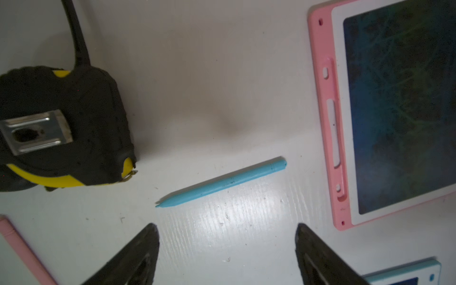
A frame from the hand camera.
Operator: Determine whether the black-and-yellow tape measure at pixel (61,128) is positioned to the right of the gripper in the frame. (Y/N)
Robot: N.
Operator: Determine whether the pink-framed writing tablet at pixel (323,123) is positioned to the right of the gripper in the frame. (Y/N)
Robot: Y.
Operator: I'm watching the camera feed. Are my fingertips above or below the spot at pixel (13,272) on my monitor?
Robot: Above.
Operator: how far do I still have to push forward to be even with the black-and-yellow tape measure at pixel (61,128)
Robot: 2.4 cm.
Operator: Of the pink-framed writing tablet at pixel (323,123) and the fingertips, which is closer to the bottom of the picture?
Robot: The fingertips.
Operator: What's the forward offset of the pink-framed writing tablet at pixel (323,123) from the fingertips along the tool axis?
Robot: 7.0 cm.
